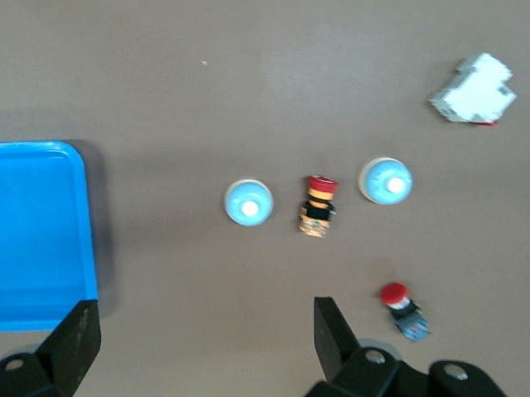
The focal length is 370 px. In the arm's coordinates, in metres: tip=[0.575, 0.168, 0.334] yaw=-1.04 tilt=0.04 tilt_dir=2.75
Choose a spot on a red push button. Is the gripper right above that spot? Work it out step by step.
Red push button: at (400, 307)
Where the gripper would land: (228, 180)
Offset right in the picture ≈ 0.236 m
Offset up in the picture ≈ -0.176 m
Picture right, in the arm's axes = (cos(yaw), sin(yaw)) = (cos(-1.04), sin(-1.04)) = (0.506, -0.862)
Picture up, in the arm's axes = (-sin(yaw), cos(yaw)) = (0.862, 0.506)
Move = offset right × picture right + offset up × picture up = 0.236 × (0.506, -0.862) + (-0.176) × (0.862, 0.506) = (-0.032, -0.292) m
New position = tip + move = (0.575, 0.168) + (-0.032, -0.292) = (0.543, -0.124) m
Distance to move = √((-0.032)² + (-0.292)²) = 0.294 m
Lined up (within 0.02 m)? 0.294 ≥ 0.02, so no
